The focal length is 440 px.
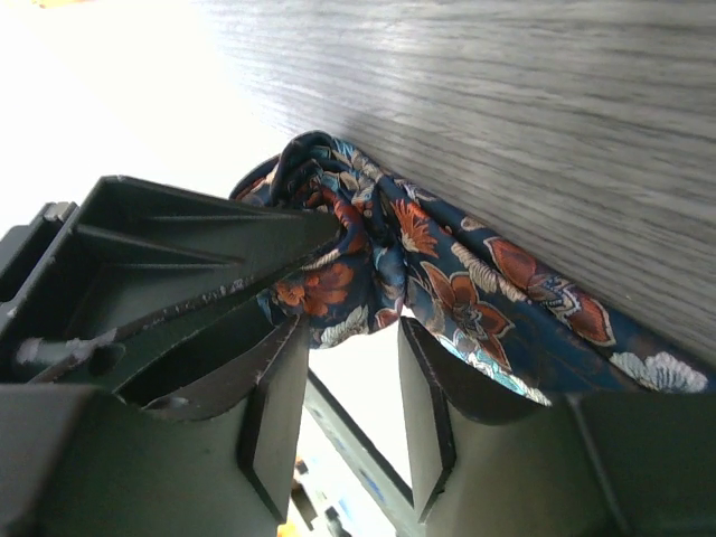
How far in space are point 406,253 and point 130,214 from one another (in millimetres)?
96

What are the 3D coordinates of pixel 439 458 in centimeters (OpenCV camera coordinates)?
(1.3, 3.2, 7.3)

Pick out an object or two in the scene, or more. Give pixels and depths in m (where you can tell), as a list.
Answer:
- roll [336, 295]: 0.150 m
- tie [503, 302]

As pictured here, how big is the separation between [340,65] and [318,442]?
22.46 inches

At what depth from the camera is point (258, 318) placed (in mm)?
168

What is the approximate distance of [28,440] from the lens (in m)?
0.032

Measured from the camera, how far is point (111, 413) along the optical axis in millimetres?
37

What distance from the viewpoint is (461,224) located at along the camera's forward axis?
12.6cm

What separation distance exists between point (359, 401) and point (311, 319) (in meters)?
0.198

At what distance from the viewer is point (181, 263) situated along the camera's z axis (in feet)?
0.446

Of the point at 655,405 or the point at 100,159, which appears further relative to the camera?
the point at 100,159

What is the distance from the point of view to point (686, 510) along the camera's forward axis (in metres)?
0.029

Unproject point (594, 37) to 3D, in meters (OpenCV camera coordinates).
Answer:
(0.041, -0.040, 0.076)

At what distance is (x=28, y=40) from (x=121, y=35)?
0.772ft

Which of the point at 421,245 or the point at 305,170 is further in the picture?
the point at 305,170

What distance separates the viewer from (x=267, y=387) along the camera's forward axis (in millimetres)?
83

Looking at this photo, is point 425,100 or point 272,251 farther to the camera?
point 272,251

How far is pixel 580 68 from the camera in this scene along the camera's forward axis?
0.080m
